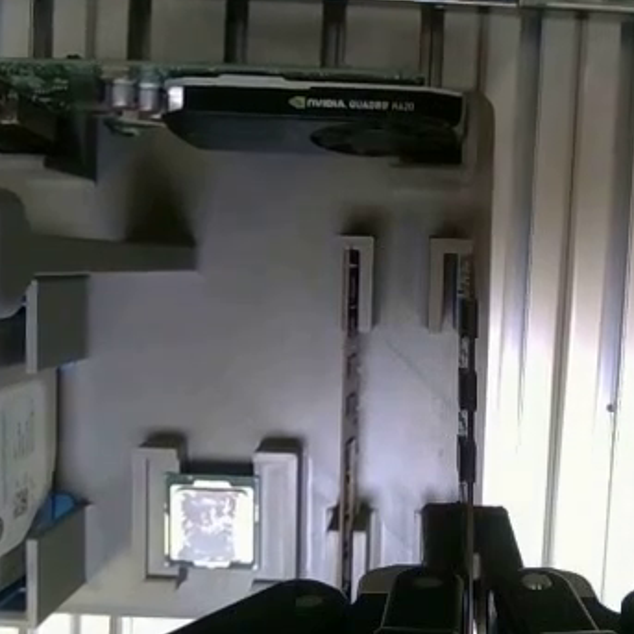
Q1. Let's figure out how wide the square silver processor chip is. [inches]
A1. 1.4 inches

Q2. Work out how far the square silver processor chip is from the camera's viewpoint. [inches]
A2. 11.2 inches

